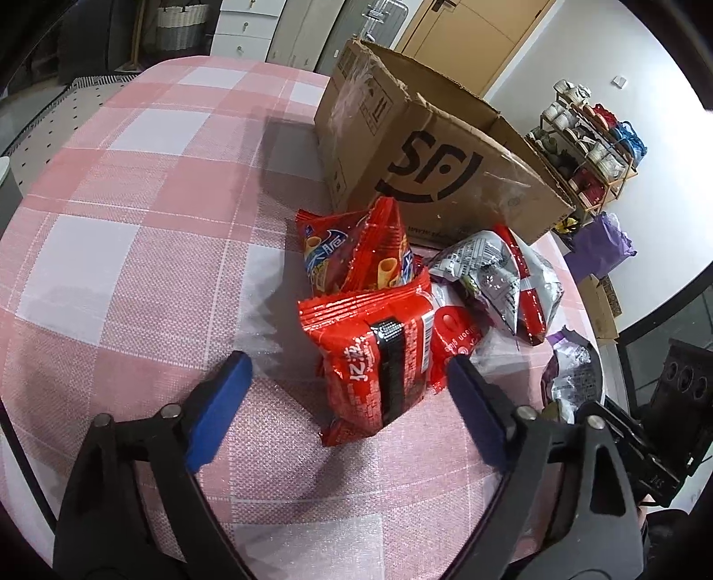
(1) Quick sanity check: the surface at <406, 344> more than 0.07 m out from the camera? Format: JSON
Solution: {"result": true}
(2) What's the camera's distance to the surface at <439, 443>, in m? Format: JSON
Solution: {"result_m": 0.145}
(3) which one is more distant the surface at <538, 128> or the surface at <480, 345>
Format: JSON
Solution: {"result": "surface at <538, 128>"}
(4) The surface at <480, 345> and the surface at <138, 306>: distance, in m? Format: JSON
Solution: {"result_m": 0.235}
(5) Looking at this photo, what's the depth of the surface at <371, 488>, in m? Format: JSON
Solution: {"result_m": 0.117}
